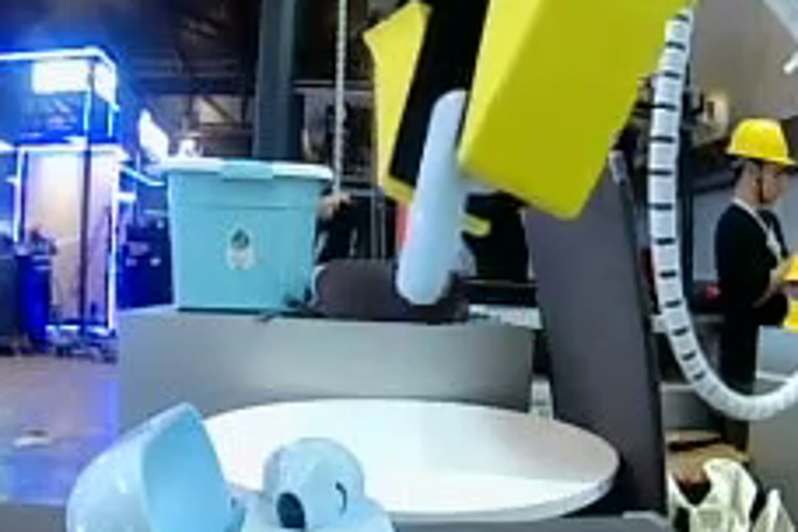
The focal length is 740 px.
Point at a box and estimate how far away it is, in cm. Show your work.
Position in the image: (246, 218)
Endpoints: (248, 162), (248, 309)
Apparent span = 309 - 162 = 147 px
True span ≈ 29.9 cm
Depth = focal length · true span / apparent span = 740 · 29.9 / 147 = 150.5 cm
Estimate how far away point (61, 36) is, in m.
6.257
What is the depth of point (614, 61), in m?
0.087
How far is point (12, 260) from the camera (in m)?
5.918
